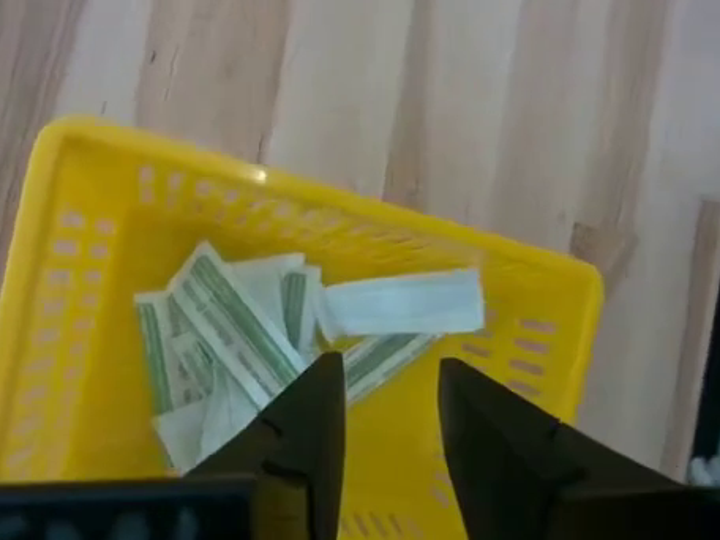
For someone standing behind the camera and looking the same way, is the yellow tray @ [81, 176] to their right or left?
a) right
b) left
Answer:
b
When adding a border on one side to centre the yellow tray @ [81, 176], which side gets the border, right or left?
a) left
b) right
Answer:
a
